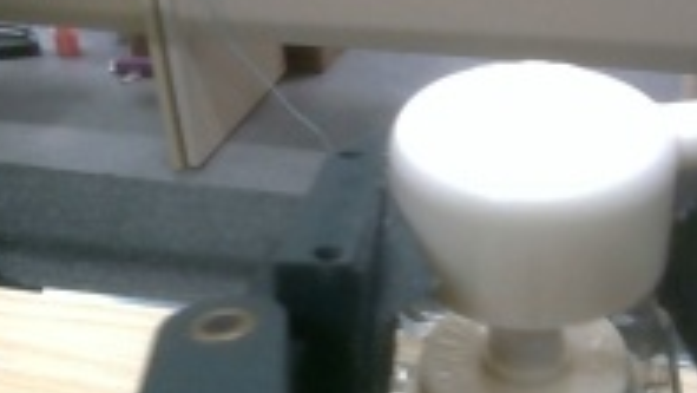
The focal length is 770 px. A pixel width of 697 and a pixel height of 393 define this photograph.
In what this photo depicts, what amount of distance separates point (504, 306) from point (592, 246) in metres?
0.011

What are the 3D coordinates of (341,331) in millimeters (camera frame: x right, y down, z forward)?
(0, 13, 75)

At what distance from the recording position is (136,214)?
66.95 inches

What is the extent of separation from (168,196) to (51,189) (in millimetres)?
265

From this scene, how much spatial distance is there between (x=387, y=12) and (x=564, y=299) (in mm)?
1535

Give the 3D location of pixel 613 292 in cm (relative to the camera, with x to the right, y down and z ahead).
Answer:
(2.8, 1.0, 7.9)

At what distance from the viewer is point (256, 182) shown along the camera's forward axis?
1.780 metres

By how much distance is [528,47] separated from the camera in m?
1.518

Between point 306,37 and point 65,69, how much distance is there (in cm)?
101.3

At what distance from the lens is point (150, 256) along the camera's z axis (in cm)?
158.4

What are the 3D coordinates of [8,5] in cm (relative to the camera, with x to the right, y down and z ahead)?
(-72.3, -41.7, 176.3)

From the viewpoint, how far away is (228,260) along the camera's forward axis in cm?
155.6

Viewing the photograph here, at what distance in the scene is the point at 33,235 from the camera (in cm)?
166.0

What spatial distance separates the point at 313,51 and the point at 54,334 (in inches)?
72.09

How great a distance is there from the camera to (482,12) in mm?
1504

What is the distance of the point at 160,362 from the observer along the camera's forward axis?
0.066m

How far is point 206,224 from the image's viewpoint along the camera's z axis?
166.3 cm

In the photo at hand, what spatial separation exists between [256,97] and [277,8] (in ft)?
1.351
